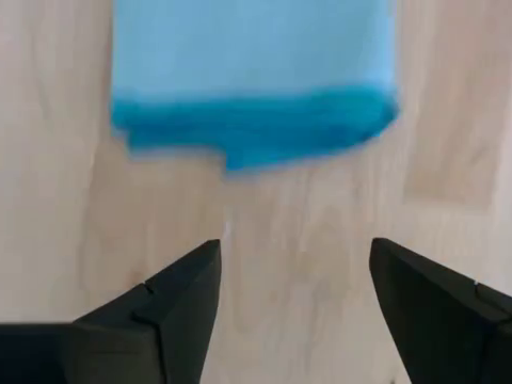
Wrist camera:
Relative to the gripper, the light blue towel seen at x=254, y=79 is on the left.
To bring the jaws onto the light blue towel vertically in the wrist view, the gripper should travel 0.049 metres up.
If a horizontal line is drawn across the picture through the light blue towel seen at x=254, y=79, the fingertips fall below it.
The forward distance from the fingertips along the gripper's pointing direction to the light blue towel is 0.062 metres.
